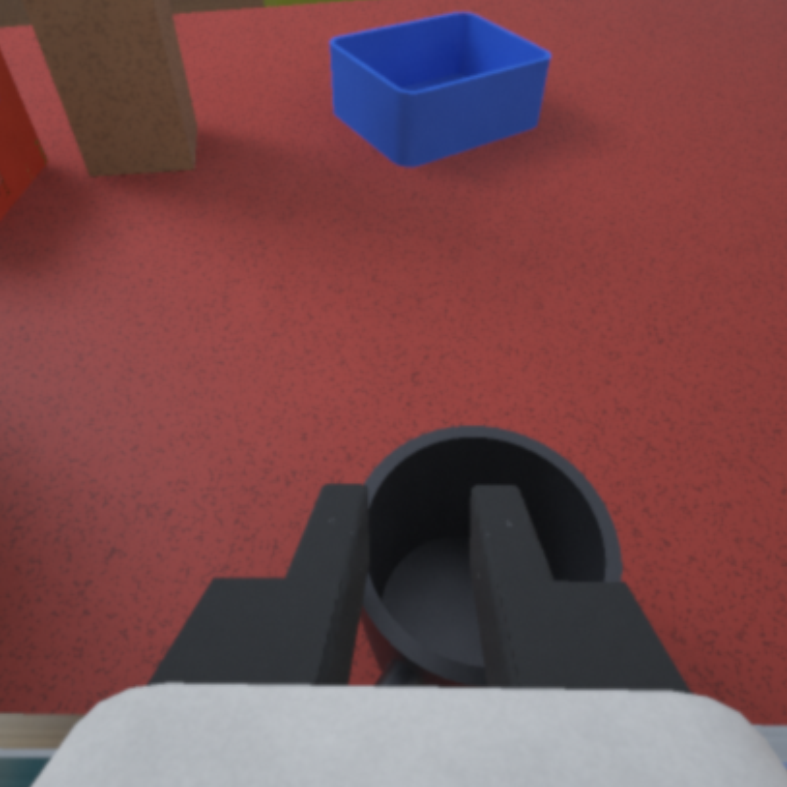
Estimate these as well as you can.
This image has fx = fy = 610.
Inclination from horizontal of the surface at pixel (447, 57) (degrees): 90
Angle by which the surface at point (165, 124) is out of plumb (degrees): 0
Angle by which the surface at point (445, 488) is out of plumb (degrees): 5
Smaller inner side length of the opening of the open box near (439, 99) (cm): 9.4
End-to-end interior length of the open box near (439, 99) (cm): 11.8
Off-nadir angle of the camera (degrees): 39
